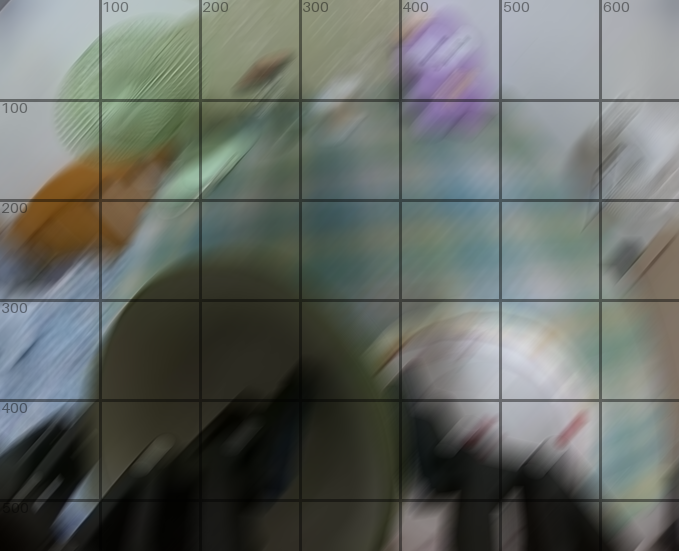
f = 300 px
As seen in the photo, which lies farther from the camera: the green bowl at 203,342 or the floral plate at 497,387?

the floral plate

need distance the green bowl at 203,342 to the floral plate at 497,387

7.9 inches

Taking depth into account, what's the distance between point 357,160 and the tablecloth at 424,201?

5.0 inches

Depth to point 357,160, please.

16.3 inches

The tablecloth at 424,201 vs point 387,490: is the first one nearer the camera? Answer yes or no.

no

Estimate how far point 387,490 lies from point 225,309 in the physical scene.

3.4 inches

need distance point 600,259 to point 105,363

17.4 inches

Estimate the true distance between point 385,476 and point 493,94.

26.9 inches

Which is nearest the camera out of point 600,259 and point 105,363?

point 105,363

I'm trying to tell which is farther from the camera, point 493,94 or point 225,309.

point 493,94

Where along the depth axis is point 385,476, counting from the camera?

2.3 inches

